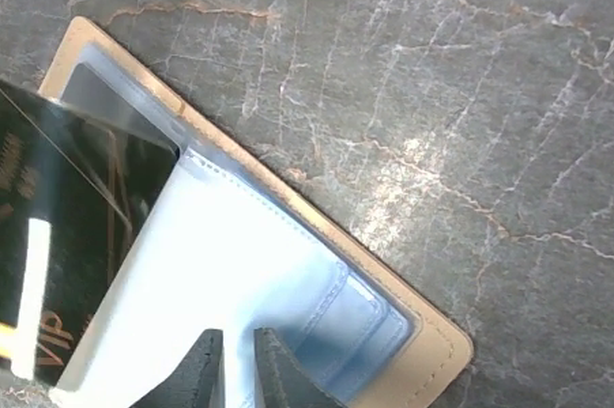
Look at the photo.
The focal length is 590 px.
Along the approach vector, what's the offset from the TCP to the tan bifold card holder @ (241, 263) in metres? Just the number.
0.020

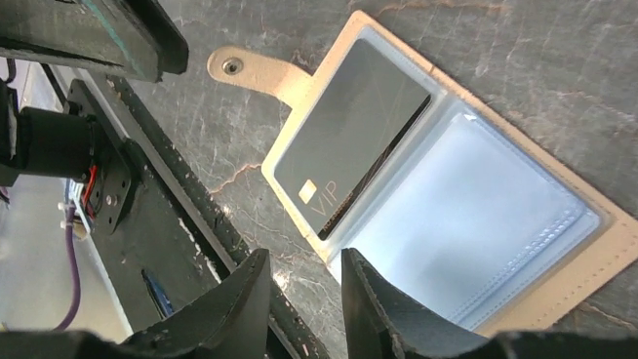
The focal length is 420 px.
Along the approach vector, what's the offset from the TCP to the tan bifold card holder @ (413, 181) in metres? Just the number.
0.039

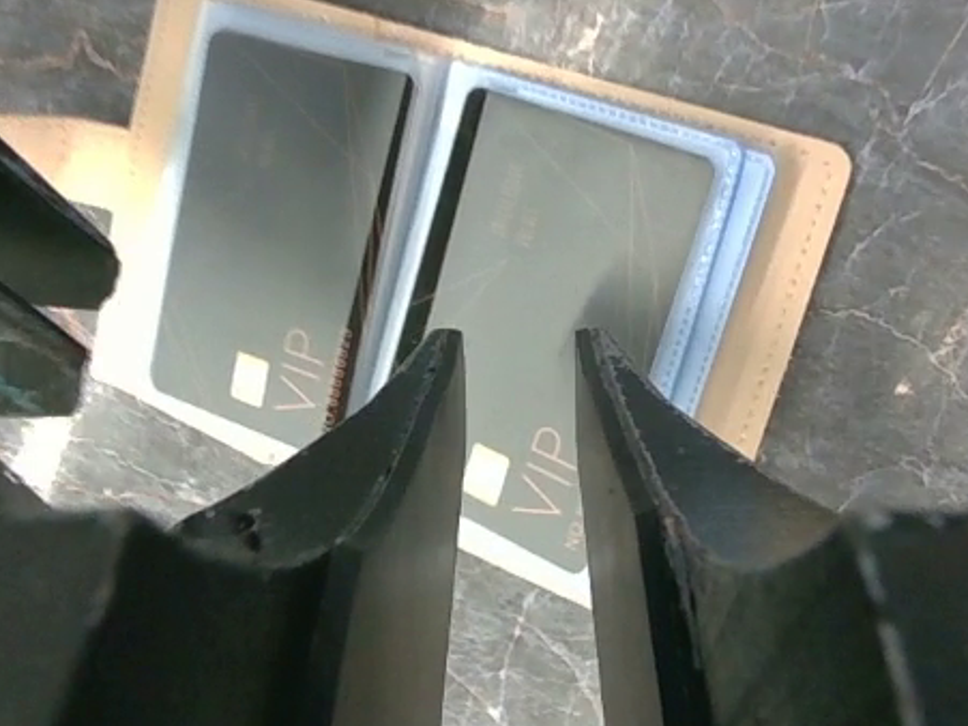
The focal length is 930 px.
Along the approach vector, what's the offset from the TCP to the card @ (301, 112) in metres? Just the number.
0.072

